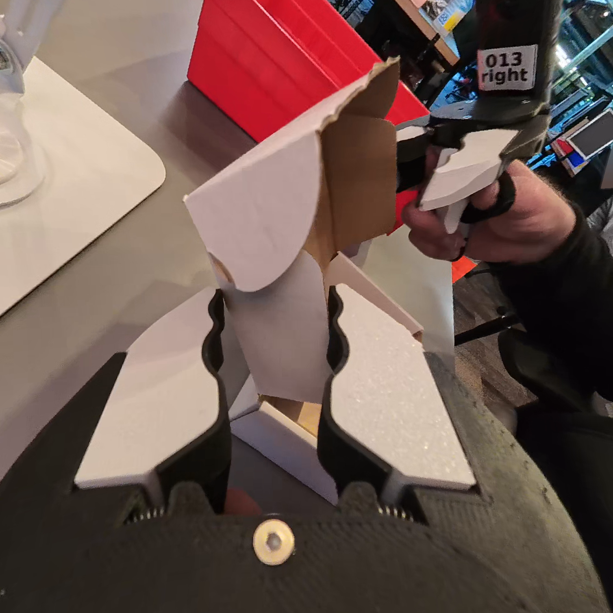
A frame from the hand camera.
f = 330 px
Find which of point column 180, row 43 and the red bin near column 265, row 51 lies farther from the camera. Reply in plain English. Answer: It's point column 180, row 43.
Looking at this photo, what's the depth of point column 182, row 433 in cm? Reply in plain English. Answer: The depth is 6.6 cm.
Checking: how far is point column 2, row 278 from my camera right now in cm? Reply in plain English. Answer: Somewhere near 15.9 cm.
How far from the camera would you say point column 438, row 410 is in cm? Reply in plain English. Answer: 7.7 cm from the camera.
Which is farther from the spot the photo was taken from, point column 59, row 548 or point column 609, row 240? Reply in plain English. Answer: Farther: point column 609, row 240
What is the true 3D distance from the red bin near column 265, row 51 to point column 182, row 433 in cm? Reply in plain English. Answer: roughly 35.6 cm
What's the straight distance from point column 204, row 351 over to point column 438, row 410 in cm? Reply in plain English. Answer: 6.1 cm or so.
